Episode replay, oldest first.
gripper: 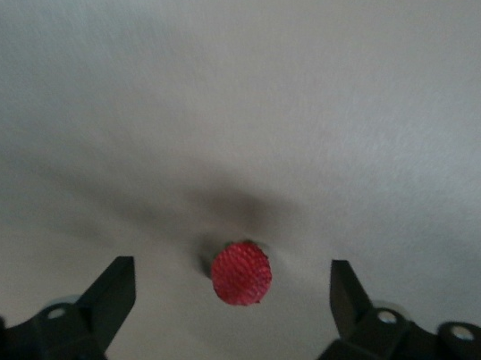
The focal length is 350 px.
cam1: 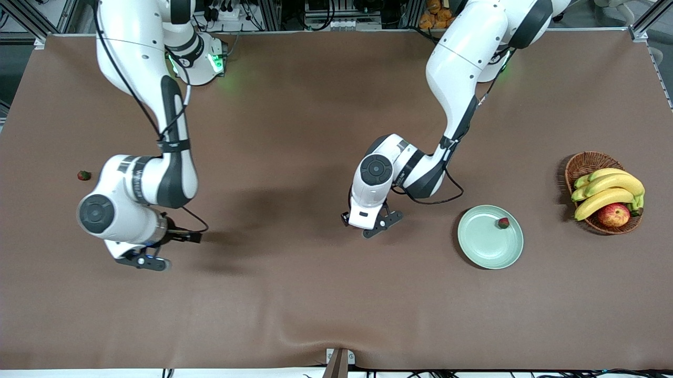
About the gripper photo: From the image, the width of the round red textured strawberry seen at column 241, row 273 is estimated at 2.9 centimeters.
